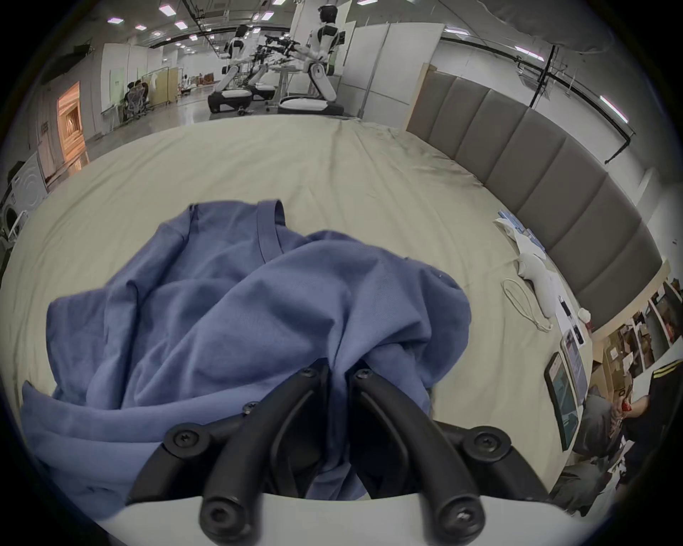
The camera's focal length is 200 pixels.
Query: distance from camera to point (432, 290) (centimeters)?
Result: roughly 11.7 cm
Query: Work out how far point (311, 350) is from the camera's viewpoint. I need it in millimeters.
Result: roughly 97 mm
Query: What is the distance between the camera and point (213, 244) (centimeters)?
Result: roughly 14.1 cm
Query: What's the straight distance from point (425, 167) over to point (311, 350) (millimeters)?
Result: roughly 527 mm
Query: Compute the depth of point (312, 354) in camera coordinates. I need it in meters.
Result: roughly 0.097 m
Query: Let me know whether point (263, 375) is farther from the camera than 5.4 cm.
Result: yes
